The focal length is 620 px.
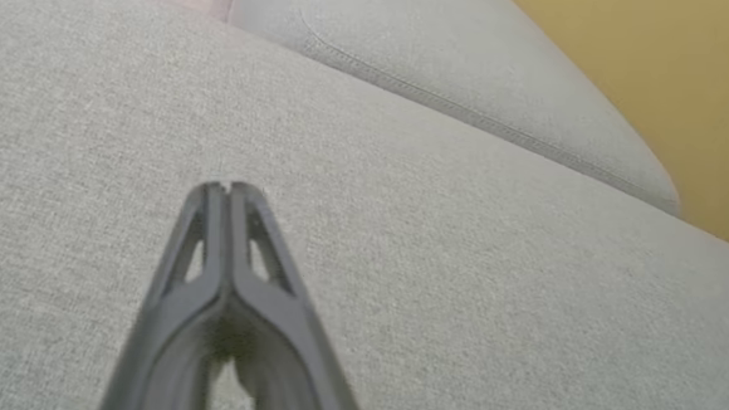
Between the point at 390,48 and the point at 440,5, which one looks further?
the point at 440,5

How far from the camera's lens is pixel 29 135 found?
22.5cm

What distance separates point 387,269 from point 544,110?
539 mm

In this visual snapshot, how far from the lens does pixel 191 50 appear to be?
35.8 centimetres

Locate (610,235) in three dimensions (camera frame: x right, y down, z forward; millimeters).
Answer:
(156, 19, 448)

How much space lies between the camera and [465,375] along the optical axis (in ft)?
0.861

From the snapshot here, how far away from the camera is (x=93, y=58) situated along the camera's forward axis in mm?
292

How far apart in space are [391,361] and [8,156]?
0.545ft

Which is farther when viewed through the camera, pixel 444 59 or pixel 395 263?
pixel 444 59

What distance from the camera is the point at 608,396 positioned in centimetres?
30.3

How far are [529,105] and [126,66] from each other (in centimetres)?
55.1

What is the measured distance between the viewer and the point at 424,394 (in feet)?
0.799

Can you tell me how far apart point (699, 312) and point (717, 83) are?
2.022 feet

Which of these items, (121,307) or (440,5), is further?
(440,5)

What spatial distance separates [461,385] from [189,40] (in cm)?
25.0

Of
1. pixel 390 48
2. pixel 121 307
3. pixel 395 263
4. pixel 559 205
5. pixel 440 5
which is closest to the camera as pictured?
pixel 121 307

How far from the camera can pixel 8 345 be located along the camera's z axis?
166mm

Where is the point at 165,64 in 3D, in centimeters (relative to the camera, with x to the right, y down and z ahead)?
(-10.9, -7.7, 32.3)

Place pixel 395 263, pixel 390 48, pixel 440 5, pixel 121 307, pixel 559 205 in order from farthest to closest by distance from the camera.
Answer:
pixel 440 5
pixel 390 48
pixel 559 205
pixel 395 263
pixel 121 307

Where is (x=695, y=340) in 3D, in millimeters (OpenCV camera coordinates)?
(178, 73, 389)

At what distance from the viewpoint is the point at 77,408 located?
166 millimetres

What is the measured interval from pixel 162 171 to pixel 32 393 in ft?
0.371

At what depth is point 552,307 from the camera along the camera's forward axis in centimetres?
33.3
